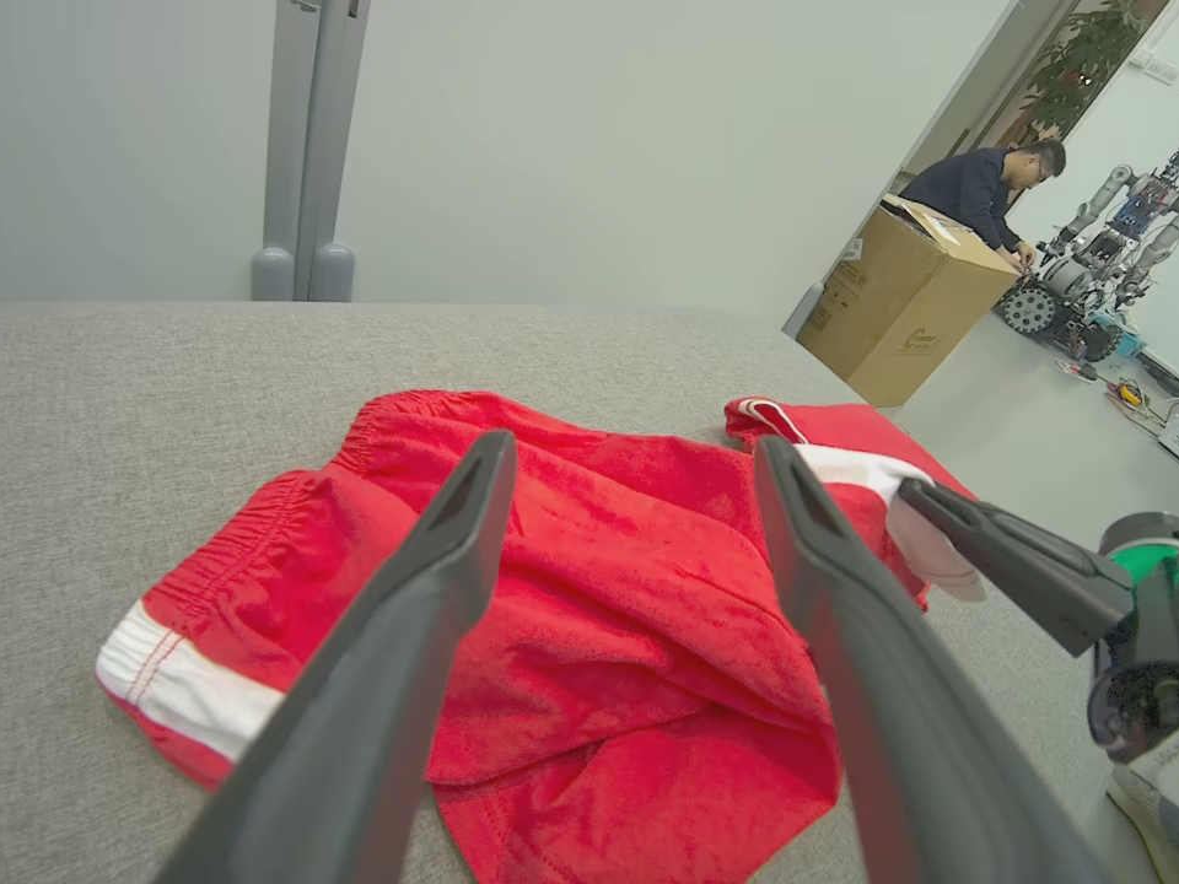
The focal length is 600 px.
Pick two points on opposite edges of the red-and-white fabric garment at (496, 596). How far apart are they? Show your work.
Actual size ~ 18.1 cm
Edge pixels: (445, 820), (538, 414)
Apparent size = sqrt((538 - 445)**2 + (820 - 414)**2) = 417 px
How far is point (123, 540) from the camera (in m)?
0.209
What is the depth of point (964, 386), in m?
2.052
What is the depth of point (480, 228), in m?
0.714
